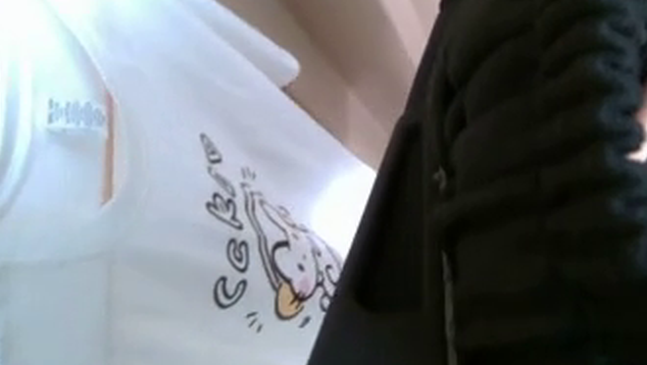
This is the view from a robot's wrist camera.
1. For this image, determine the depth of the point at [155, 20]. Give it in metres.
0.611 metres or so.
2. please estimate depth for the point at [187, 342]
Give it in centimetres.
51.3 centimetres from the camera.
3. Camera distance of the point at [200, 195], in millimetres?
Somewhere near 567 millimetres.
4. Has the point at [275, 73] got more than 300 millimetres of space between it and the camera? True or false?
true
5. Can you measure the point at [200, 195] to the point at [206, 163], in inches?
I'd say 2.2 inches.
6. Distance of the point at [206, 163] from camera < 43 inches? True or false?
true
